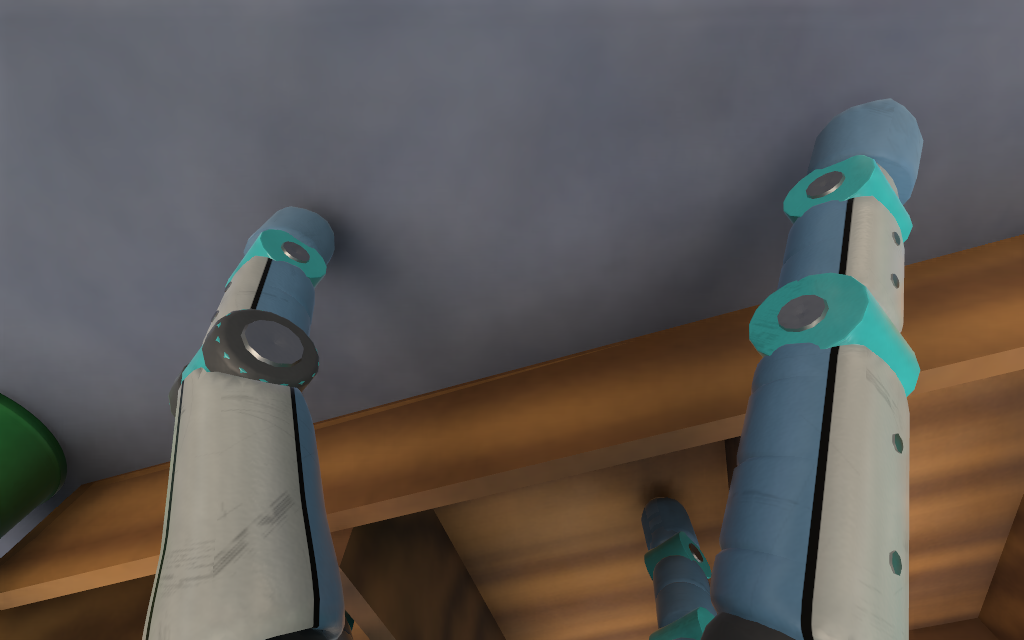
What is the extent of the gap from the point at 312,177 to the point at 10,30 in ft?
0.210

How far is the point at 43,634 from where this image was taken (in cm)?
12.4

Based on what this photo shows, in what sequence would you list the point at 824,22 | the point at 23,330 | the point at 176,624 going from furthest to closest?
1. the point at 23,330
2. the point at 824,22
3. the point at 176,624

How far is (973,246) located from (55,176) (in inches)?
9.43

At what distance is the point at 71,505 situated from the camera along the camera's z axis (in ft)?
0.451

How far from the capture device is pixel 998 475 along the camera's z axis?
0.505ft

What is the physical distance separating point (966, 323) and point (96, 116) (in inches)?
7.96

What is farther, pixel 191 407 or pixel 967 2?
pixel 967 2

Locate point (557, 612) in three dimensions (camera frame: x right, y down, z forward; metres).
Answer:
(0.020, 0.127, 0.184)

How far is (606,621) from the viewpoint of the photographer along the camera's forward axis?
0.188 metres

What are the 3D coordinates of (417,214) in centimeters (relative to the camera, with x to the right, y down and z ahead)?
(-2.4, -2.7, 10.9)

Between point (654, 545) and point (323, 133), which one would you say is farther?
point (654, 545)

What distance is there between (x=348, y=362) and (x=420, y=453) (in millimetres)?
39

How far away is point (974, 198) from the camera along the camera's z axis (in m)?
0.112

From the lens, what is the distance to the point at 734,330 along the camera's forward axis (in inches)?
4.59

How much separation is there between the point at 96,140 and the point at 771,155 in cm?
16.2

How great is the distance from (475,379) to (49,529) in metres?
0.137

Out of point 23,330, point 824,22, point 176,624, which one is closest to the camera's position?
point 176,624

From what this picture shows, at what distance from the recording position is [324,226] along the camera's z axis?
98 millimetres

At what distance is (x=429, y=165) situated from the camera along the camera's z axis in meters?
0.104

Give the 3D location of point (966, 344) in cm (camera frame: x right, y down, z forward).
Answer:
(9.6, 0.5, 9.0)

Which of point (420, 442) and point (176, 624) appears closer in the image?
point (176, 624)

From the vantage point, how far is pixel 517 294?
0.120 metres
